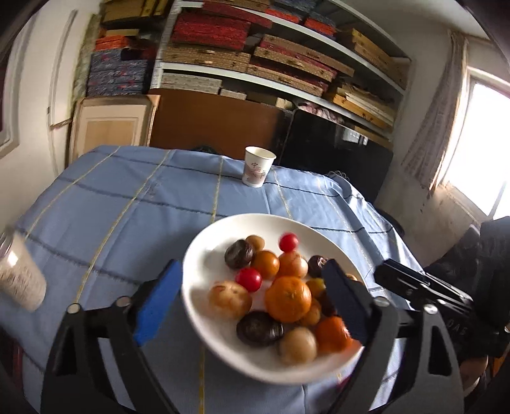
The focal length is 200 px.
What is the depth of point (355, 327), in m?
0.068
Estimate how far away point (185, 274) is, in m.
0.187
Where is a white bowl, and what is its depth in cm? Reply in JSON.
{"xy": [204, 266], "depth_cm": 22.9}
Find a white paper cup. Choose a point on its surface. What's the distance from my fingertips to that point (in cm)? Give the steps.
Where the fingertips would meet: at (251, 261), depth ≈ 13.1 cm
White paper cup: at (259, 160), depth ≈ 43.3 cm
Ahead = object depth − fingertip depth = 43.3 − 13.1 = 30.2 cm
Right of the fingertips ≈ 1.6 cm
Down from the fingertips ≈ -14.7 cm
Distance = √(ahead² + right² + down²) = √(30.2² + 1.6² + (-14.7)²) = 33.6 cm
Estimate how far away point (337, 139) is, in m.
1.206
